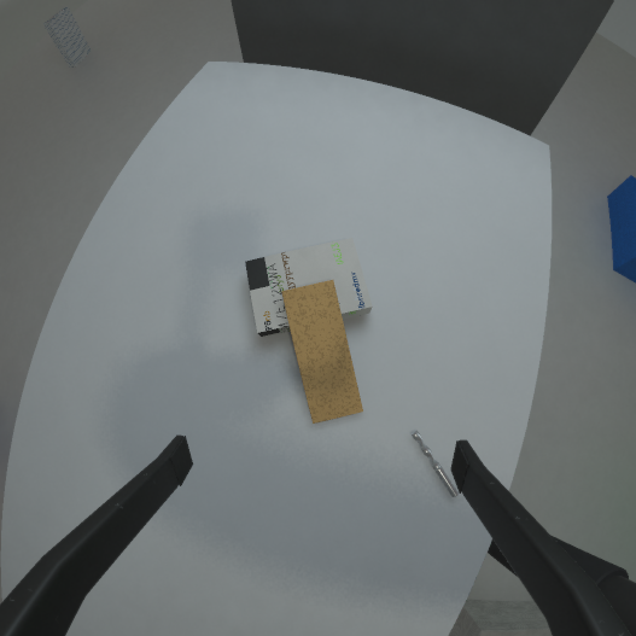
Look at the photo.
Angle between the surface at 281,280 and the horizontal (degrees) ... 0
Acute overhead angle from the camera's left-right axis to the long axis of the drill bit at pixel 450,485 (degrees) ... 58
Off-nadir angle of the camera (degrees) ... 15
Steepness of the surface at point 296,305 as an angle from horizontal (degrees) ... 14
